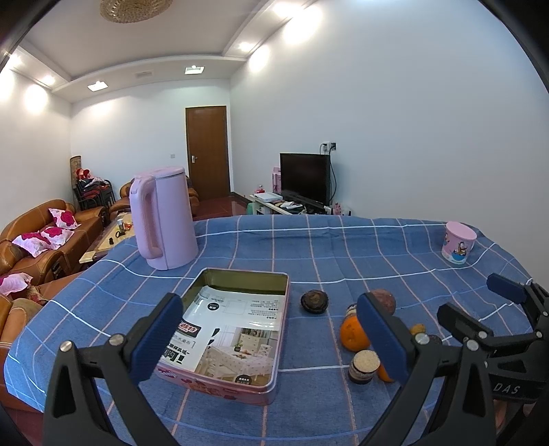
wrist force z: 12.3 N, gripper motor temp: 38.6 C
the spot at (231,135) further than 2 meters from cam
yes
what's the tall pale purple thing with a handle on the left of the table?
It looks like an electric kettle or a pitcher.
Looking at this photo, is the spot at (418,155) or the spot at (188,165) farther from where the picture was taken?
The spot at (188,165).
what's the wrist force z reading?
12.3 N
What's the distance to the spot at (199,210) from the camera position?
Roughly 3.60 meters.
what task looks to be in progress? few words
Picking up a small round item
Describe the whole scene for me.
A gripper reaches over a table with a blue striped cloth in a high-ceilinged living room. Several items sit on the cloth, including small round ones near the gripper. Brown sofas, a TV and a closed wooden door are in the background.
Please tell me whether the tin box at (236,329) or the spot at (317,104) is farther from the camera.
The spot at (317,104) lies farther out.
